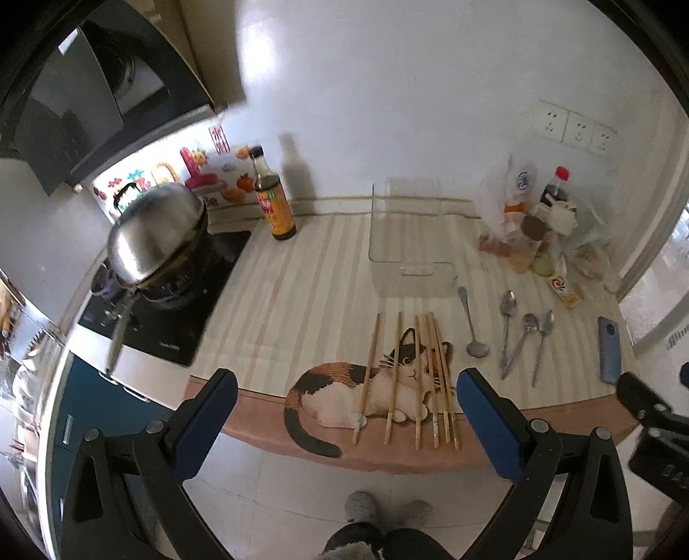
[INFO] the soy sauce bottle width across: 2 in
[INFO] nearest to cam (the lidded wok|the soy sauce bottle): the lidded wok
